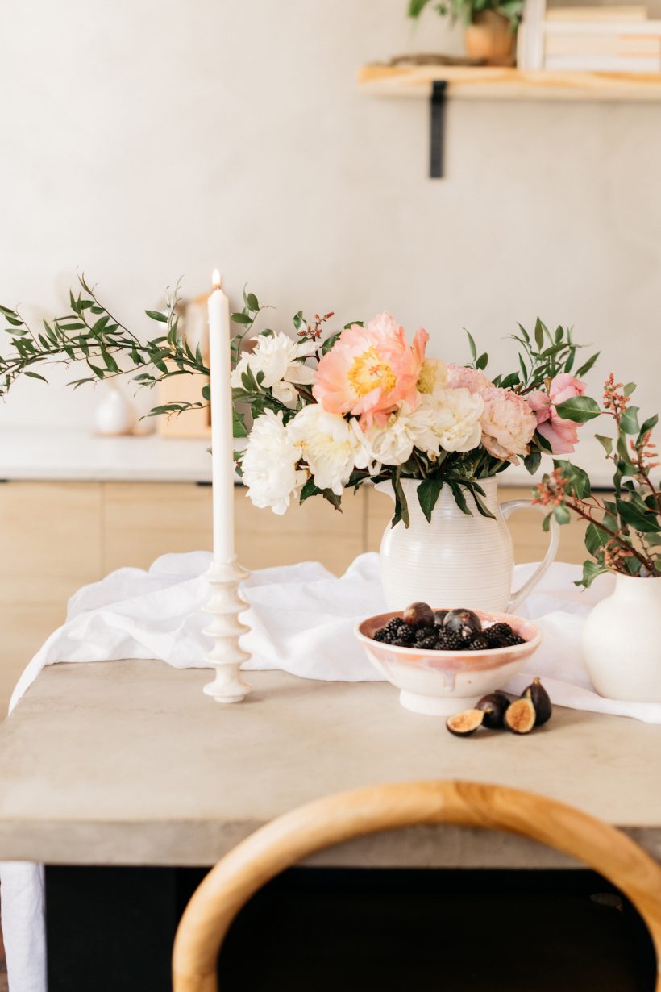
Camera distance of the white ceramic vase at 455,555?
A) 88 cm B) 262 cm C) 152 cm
C) 152 cm

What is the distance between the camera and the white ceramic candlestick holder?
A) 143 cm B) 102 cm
A) 143 cm

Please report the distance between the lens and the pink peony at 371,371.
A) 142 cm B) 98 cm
A) 142 cm

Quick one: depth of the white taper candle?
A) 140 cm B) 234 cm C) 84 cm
A) 140 cm

